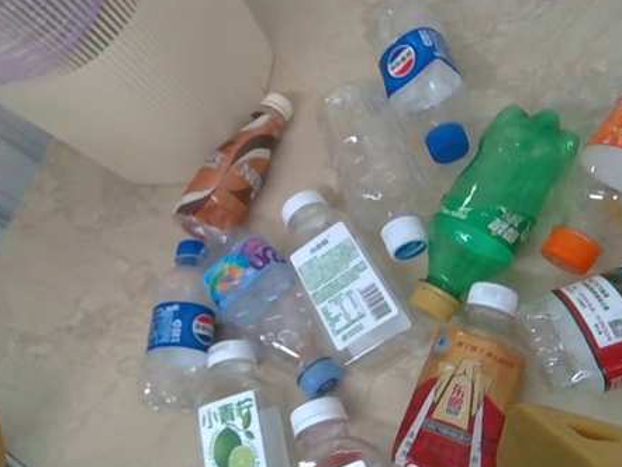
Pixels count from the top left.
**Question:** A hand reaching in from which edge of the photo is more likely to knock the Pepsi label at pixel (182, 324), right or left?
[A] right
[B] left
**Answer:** B

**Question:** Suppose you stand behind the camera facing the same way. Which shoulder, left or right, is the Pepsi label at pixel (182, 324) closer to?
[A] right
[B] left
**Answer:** B

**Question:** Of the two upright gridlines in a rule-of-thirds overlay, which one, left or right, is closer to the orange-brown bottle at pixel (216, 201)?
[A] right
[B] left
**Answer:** B

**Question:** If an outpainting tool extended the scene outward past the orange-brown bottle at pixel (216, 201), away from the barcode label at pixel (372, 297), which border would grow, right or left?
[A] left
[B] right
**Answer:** A

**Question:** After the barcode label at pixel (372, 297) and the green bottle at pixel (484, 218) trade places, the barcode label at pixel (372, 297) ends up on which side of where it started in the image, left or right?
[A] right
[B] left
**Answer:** A

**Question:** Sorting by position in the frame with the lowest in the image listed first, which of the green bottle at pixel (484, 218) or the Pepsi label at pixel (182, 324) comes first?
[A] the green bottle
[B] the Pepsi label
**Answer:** B

